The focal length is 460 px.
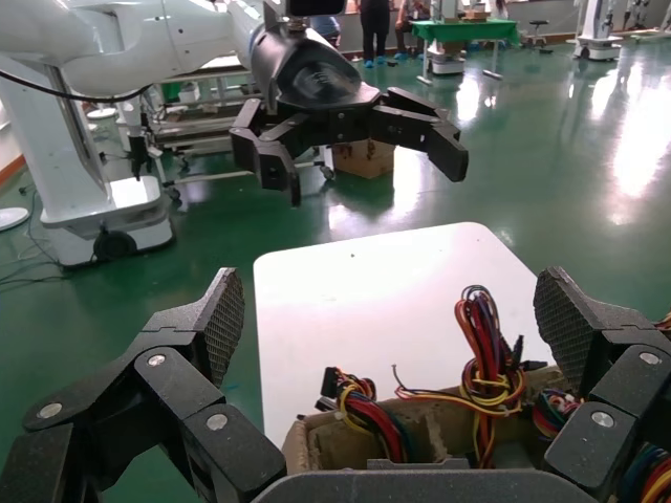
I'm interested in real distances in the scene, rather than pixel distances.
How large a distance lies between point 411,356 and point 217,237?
1935mm

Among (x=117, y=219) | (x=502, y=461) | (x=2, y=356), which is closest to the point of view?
(x=502, y=461)

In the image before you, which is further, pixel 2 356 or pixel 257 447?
pixel 2 356

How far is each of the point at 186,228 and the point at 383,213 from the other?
44.21 inches

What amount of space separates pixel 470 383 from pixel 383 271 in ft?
2.068

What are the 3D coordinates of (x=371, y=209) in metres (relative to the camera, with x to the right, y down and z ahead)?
(0.213, -0.248, 2.673)

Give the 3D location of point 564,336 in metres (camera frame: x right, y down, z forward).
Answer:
(0.064, 0.024, 0.124)

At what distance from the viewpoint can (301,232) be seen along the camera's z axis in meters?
2.513

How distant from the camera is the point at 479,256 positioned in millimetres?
1000

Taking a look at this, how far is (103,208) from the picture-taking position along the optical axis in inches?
86.28

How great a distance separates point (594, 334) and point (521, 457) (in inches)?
13.52

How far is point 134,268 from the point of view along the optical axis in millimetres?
2320

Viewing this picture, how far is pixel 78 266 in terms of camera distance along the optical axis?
2.364 m

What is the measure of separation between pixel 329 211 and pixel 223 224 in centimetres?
61.0

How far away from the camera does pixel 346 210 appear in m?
2.680

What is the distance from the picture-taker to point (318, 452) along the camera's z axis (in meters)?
0.349

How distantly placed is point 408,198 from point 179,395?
2714 mm

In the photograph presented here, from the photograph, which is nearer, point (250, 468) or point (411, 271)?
point (250, 468)

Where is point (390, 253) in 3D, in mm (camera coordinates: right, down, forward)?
(125, 4, 1035)

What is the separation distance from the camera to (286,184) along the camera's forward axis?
0.263 m

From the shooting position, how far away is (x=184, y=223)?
105.65 inches

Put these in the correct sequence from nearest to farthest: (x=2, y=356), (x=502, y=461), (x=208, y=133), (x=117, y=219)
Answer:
(x=502, y=461)
(x=2, y=356)
(x=117, y=219)
(x=208, y=133)

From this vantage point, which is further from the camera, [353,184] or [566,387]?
[353,184]
